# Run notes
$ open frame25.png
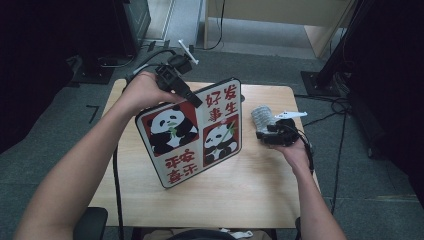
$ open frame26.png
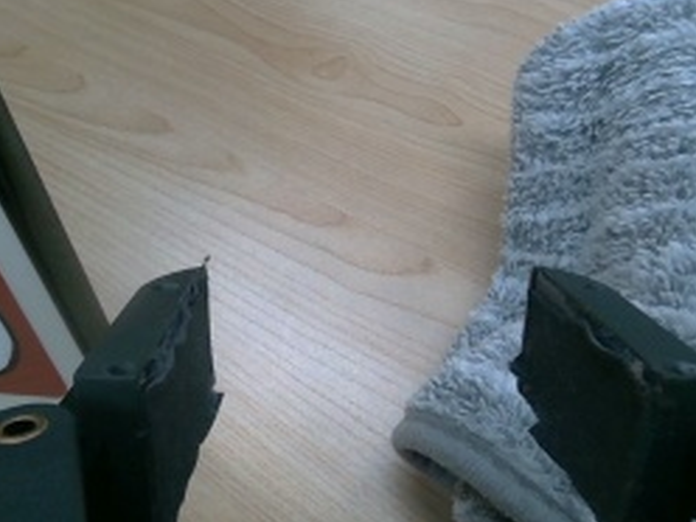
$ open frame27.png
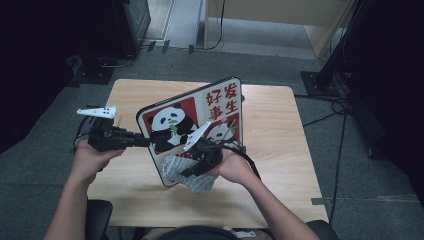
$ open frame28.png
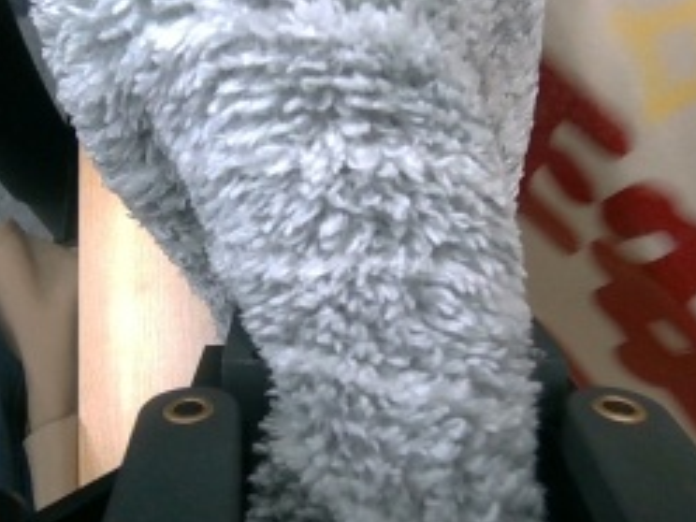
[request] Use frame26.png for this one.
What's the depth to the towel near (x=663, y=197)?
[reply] ~131 mm.
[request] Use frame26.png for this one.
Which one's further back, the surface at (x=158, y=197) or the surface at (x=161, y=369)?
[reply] The surface at (x=158, y=197).
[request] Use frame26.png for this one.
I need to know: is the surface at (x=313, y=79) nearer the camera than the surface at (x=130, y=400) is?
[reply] Nope.
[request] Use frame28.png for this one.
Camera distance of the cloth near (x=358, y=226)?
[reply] ~72 mm.
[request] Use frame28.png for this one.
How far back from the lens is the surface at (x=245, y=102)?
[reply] ~74 mm.
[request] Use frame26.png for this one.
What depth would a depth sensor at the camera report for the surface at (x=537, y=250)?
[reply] ~170 mm.
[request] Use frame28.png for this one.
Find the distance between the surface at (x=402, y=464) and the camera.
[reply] ~68 mm.
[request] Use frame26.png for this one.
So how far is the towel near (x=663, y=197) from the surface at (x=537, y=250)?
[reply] ~43 mm.
